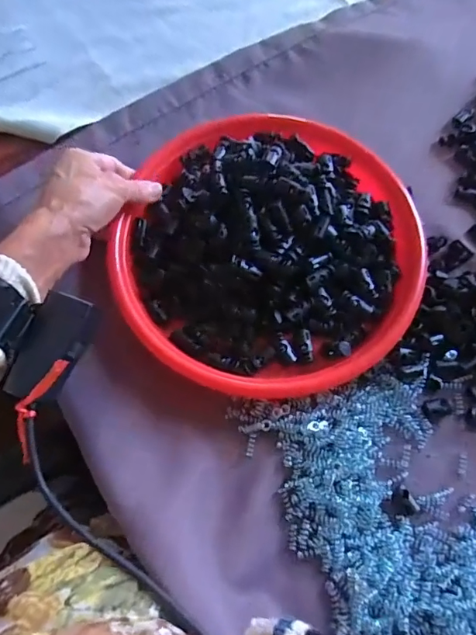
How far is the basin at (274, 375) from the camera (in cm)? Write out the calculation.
Edges: (106, 255), (426, 255)
True span ≈ 26.5 cm
Span in pixels = 426 - 106 = 320 px
Focal length ≈ 470 px
Depth = focal length · true span / span in pixels = 470 · 26.5 / 320 = 38.9 cm
